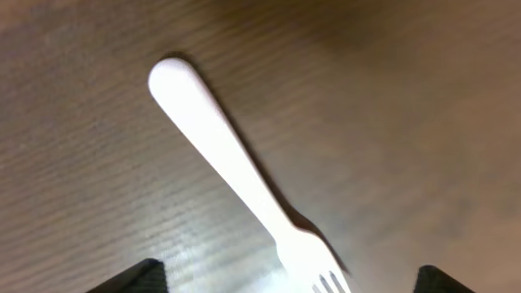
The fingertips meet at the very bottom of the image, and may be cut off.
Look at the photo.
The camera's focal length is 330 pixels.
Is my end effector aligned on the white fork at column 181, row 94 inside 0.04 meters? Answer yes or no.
no
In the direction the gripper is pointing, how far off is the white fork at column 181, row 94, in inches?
approximately 3.4 inches
